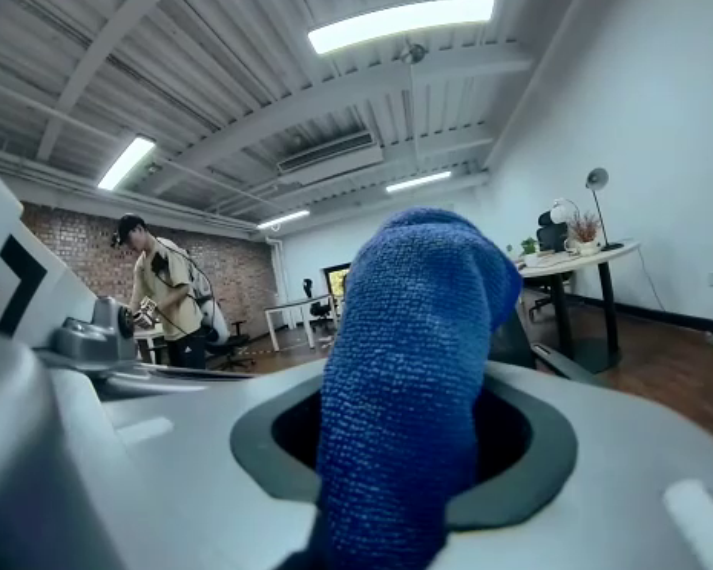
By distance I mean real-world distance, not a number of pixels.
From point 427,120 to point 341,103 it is 157.2 cm.
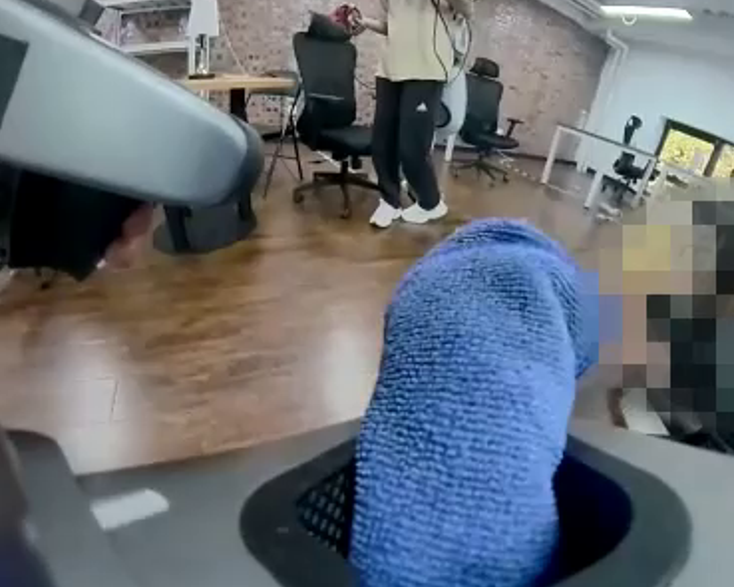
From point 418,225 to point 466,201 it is 67.5 cm.
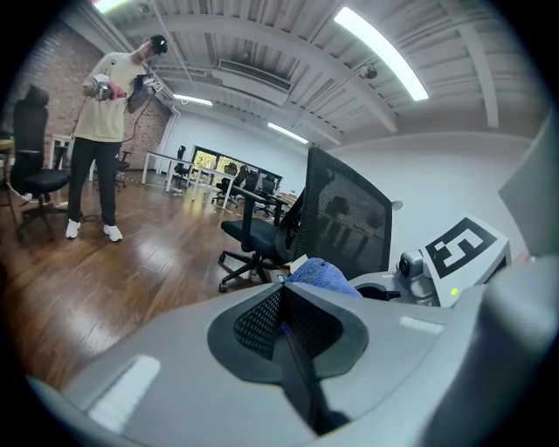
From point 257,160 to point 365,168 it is 353.5 cm.
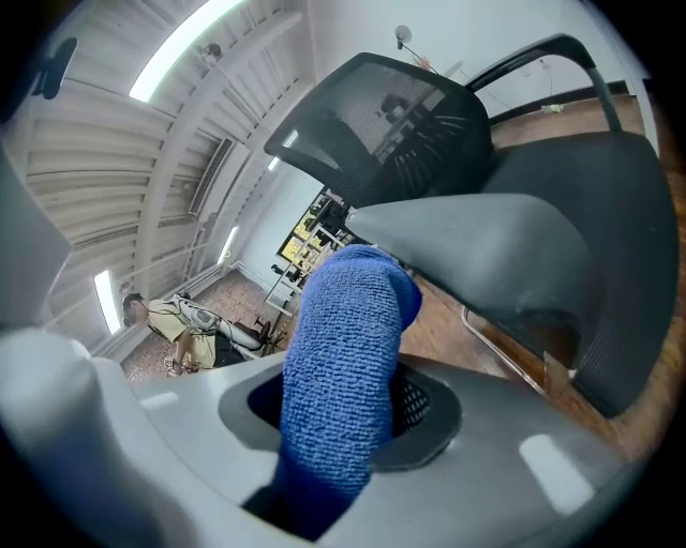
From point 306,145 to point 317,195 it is 476.0 cm.
